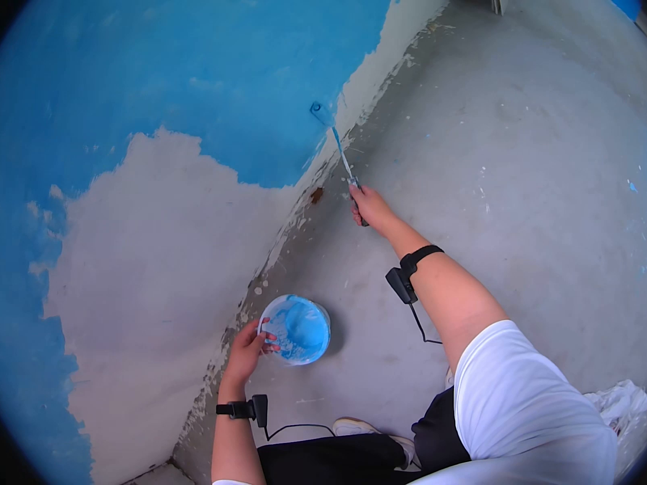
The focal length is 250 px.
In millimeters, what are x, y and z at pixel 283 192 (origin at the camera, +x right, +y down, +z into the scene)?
(-106, -128, 638)

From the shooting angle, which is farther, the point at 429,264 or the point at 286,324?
the point at 286,324

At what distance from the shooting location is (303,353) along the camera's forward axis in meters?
0.628

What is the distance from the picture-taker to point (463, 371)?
8.34 inches

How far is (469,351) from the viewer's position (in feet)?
0.733

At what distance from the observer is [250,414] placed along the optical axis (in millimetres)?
383

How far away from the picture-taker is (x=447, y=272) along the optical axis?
0.990 ft

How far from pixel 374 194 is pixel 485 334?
1.182ft

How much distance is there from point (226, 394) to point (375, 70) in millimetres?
911

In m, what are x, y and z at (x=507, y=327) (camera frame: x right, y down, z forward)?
(0.208, 0.101, 0.216)

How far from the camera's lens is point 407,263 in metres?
0.386

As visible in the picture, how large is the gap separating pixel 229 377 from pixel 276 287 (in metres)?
0.367

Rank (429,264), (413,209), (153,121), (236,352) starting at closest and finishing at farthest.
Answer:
(153,121)
(429,264)
(236,352)
(413,209)

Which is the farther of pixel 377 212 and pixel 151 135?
pixel 377 212

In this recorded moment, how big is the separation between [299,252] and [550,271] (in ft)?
2.501

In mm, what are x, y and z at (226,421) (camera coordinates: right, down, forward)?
(-181, 330, 345)

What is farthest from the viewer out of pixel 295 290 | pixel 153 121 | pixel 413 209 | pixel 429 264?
pixel 295 290

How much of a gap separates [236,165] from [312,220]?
335 millimetres

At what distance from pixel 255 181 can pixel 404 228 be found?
0.321 m

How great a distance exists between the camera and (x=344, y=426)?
1.986ft

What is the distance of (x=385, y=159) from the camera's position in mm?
680

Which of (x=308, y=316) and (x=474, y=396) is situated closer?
(x=474, y=396)

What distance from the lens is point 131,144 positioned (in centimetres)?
23.6
